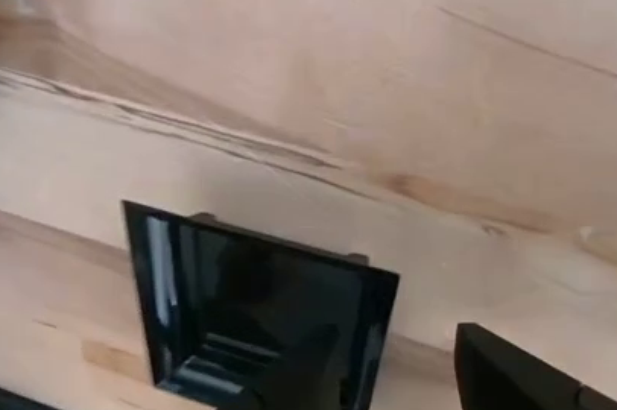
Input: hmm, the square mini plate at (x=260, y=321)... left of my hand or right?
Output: left
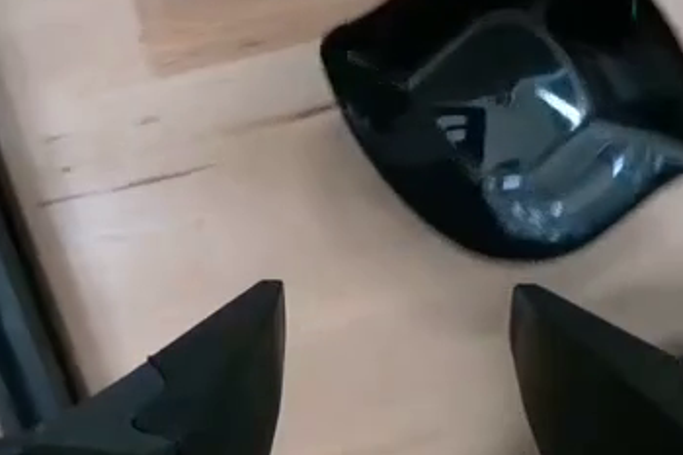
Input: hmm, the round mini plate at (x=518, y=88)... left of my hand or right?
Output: right
